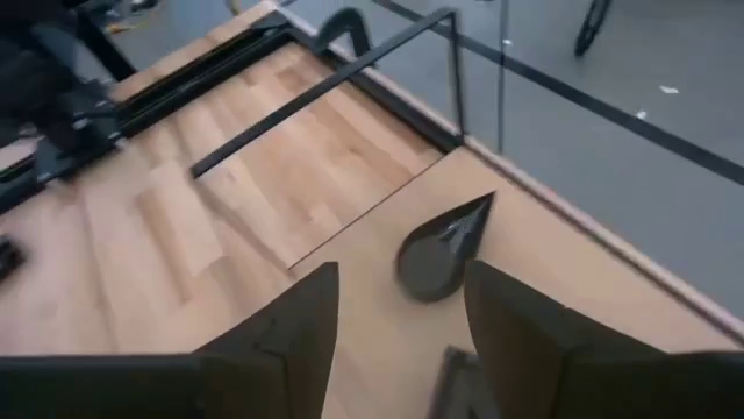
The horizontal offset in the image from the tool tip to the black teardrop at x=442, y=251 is 1.7 inches right.
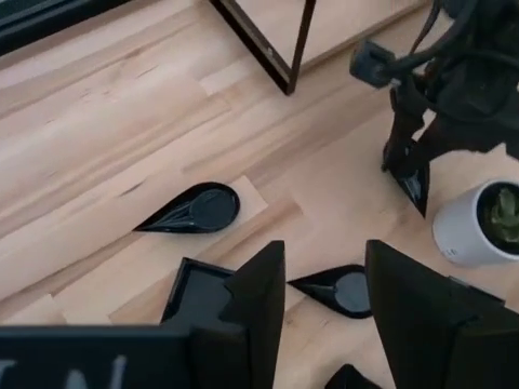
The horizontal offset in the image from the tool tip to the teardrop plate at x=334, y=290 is 1.0 inches right.
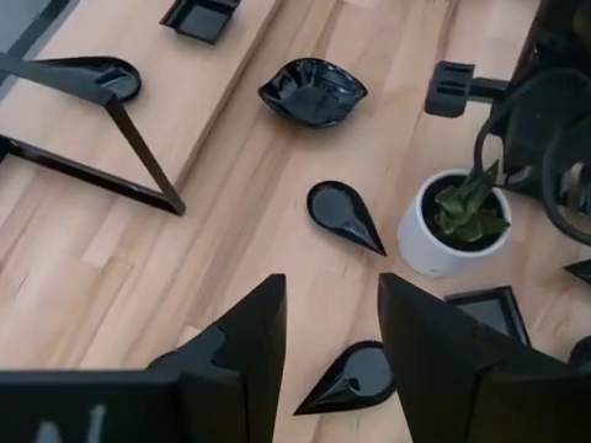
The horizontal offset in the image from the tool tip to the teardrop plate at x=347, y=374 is 1.2 inches right.
